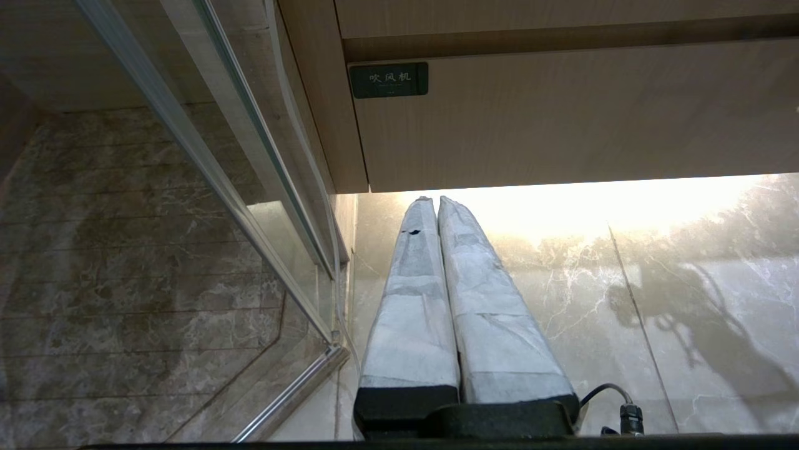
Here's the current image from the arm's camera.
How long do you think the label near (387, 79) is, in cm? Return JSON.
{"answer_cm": 9.0}
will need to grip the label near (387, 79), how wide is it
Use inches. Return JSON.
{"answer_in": 1.5}
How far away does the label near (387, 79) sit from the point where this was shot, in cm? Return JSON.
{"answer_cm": 46.1}
